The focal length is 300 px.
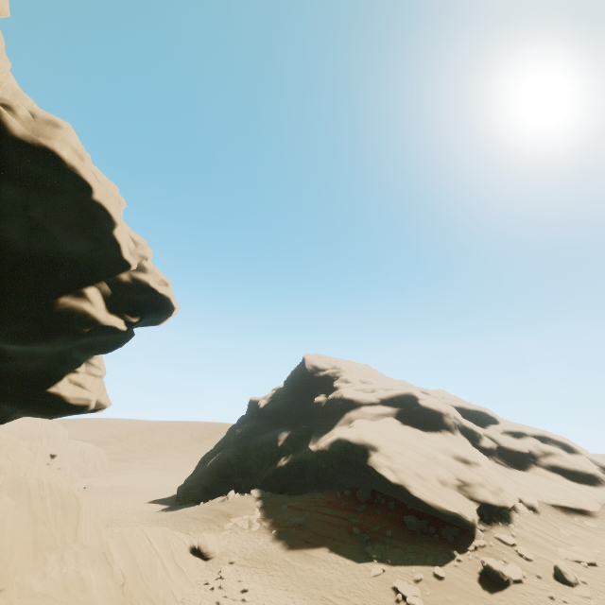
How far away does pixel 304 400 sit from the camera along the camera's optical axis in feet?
146

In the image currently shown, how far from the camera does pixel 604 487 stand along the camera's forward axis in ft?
97.3

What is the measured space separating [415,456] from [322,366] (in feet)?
79.6

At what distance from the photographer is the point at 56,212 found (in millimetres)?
7141

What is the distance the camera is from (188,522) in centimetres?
2767

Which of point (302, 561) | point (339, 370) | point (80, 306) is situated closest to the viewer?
point (80, 306)

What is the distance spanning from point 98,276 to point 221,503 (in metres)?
30.1

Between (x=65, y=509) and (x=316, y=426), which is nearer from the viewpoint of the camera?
(x=65, y=509)

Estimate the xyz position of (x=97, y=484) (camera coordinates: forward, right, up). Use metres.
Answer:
(57.94, -39.20, -34.85)

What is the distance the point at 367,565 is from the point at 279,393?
114 feet

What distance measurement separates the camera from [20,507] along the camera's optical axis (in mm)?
12789

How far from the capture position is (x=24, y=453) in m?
25.4

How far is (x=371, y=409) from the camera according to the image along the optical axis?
1375 inches

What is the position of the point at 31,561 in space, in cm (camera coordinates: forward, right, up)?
(1108, -992, -950)

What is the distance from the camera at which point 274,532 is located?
2392cm

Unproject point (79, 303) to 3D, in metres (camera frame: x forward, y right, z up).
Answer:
(8.81, -6.49, -0.04)

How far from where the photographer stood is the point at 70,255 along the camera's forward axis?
8.28 meters

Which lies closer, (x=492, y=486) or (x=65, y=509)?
(x=65, y=509)

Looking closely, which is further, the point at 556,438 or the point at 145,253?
the point at 556,438

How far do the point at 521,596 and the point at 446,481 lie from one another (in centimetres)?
778

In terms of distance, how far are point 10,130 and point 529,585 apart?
92.1 ft

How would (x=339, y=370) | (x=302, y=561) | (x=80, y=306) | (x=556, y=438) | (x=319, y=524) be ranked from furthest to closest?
1. (x=339, y=370)
2. (x=556, y=438)
3. (x=319, y=524)
4. (x=302, y=561)
5. (x=80, y=306)

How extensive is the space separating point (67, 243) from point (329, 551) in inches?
933
